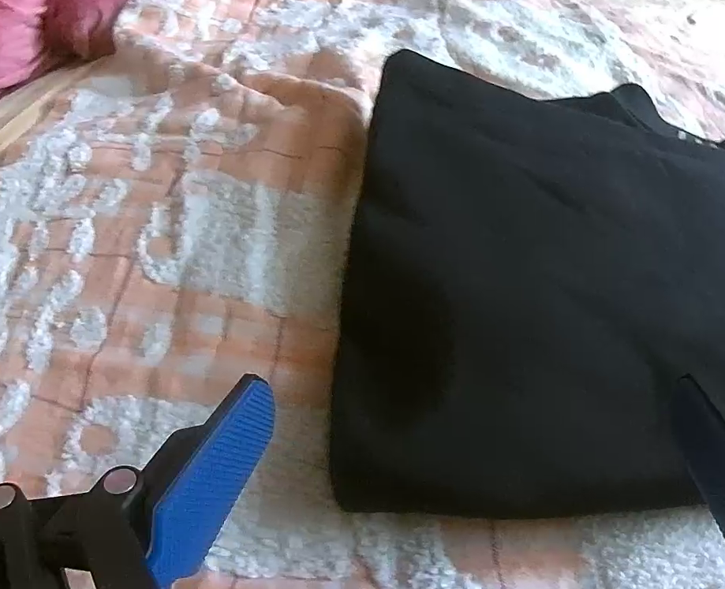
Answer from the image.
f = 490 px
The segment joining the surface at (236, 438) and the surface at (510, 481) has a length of 79 mm.
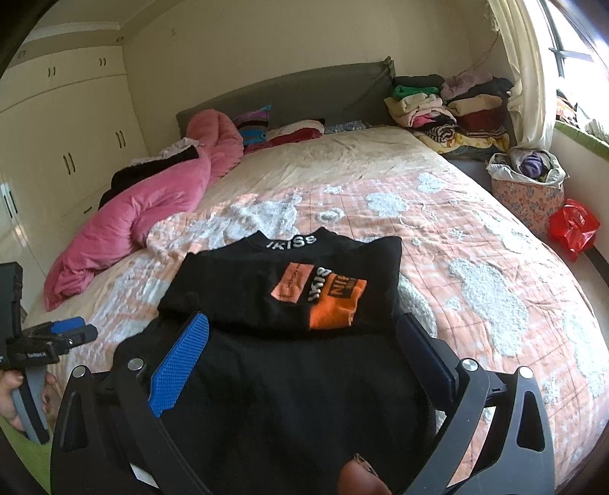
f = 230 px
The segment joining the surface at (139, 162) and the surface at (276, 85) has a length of 1426 mm.
